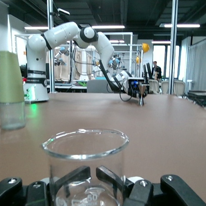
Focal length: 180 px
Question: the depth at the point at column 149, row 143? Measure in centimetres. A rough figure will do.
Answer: 44 cm

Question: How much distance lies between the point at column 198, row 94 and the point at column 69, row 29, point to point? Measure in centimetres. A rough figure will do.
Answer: 105 cm

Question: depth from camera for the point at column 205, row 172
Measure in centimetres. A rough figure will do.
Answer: 31 cm

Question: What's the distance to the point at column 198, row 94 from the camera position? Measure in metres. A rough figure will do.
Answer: 1.32 m

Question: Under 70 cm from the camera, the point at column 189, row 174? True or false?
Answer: True

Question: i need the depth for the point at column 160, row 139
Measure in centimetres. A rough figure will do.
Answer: 47 cm

